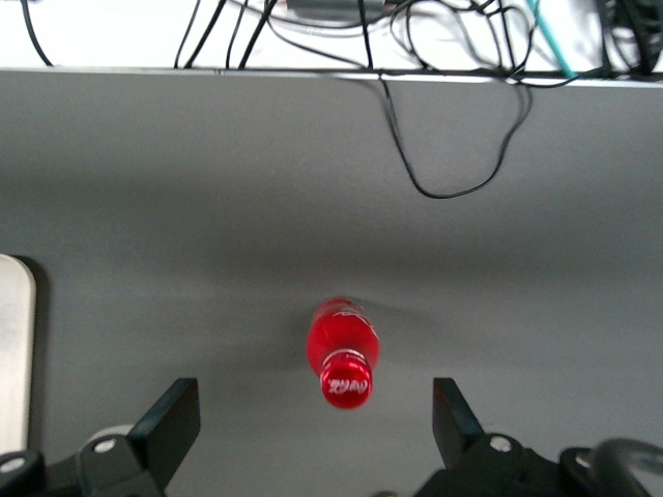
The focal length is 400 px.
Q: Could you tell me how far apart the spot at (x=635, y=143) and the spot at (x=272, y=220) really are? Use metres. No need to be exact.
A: roughly 0.37 metres
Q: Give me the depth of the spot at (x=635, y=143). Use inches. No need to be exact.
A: roughly 16 inches
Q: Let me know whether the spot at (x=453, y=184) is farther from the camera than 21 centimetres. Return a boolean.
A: true
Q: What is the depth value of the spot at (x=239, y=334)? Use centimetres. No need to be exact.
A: roughly 38 centimetres
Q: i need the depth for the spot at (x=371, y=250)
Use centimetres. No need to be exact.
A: roughly 39 centimetres
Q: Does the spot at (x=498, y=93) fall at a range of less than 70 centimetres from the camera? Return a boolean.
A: true
